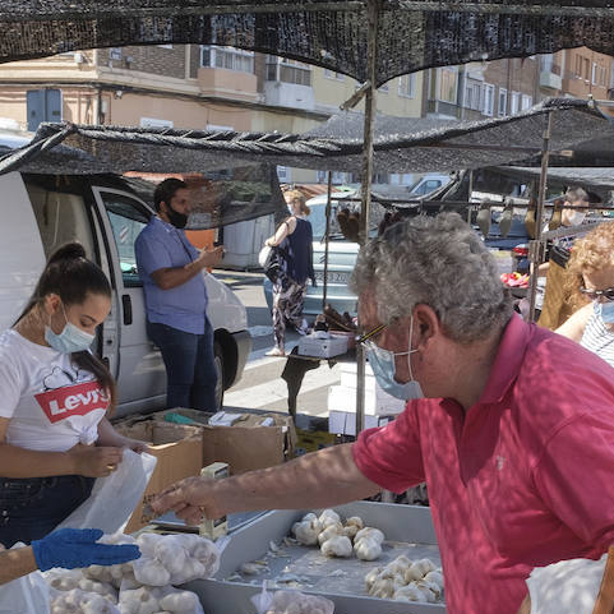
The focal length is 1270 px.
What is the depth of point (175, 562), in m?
3.684
